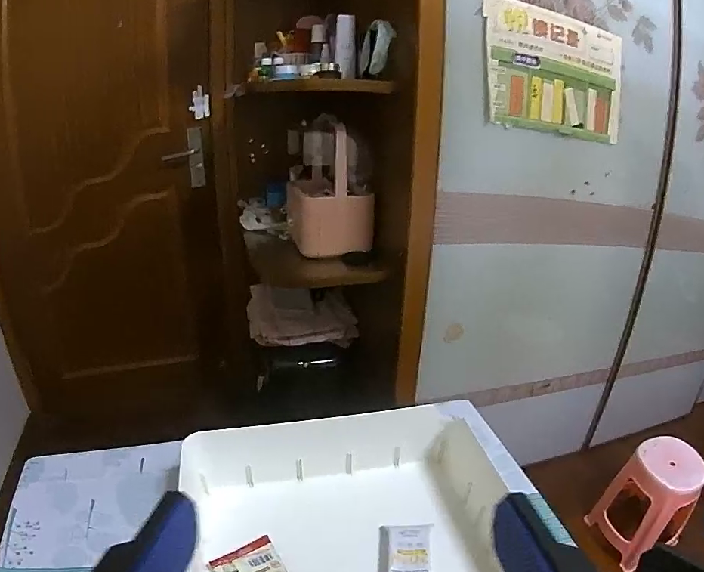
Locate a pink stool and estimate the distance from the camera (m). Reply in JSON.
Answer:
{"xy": [649, 493], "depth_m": 0.949}

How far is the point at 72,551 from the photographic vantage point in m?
0.38

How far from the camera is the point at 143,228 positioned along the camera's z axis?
54.53 inches

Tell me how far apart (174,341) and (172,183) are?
0.56 m

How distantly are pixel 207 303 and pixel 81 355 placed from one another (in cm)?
51.3

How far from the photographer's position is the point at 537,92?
899mm

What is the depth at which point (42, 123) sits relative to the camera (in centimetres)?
115.4

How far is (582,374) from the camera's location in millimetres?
1292

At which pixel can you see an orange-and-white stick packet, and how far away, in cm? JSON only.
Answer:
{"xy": [405, 567], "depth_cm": 38.0}

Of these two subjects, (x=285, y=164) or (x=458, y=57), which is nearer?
(x=458, y=57)

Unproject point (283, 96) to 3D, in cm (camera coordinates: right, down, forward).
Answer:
(-20.1, -58.9, 133.4)

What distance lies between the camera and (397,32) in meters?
0.84

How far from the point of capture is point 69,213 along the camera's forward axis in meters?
1.29

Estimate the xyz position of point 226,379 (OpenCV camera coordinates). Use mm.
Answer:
(-472, 342, 1669)

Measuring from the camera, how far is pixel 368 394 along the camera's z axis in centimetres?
124.2

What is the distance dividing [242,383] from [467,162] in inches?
45.54

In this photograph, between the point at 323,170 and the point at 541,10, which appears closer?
the point at 541,10

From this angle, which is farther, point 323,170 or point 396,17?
point 323,170

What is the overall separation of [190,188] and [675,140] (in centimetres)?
145.8
